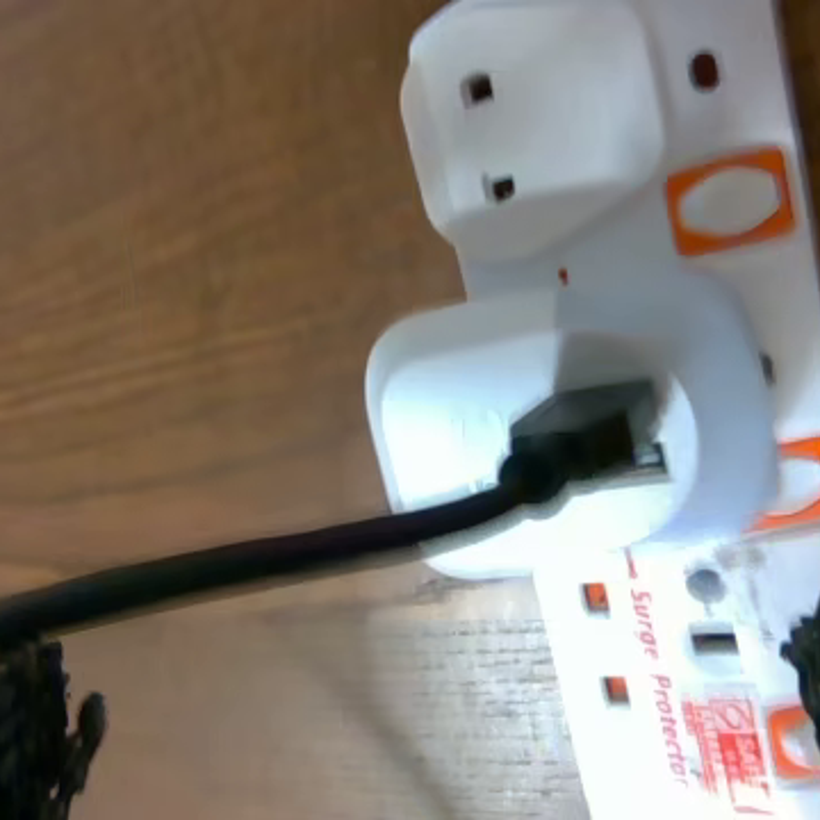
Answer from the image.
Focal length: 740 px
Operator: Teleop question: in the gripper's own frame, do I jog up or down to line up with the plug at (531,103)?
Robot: Up
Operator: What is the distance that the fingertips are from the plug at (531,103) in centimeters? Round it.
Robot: About 10 cm
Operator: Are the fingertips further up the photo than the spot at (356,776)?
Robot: Yes
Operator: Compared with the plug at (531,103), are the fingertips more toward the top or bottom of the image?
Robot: Bottom
